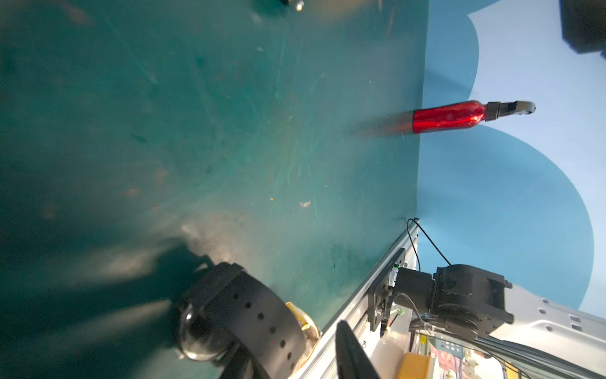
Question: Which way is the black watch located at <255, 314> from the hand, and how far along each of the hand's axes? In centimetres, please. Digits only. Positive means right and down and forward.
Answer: [-2, -1, -1]

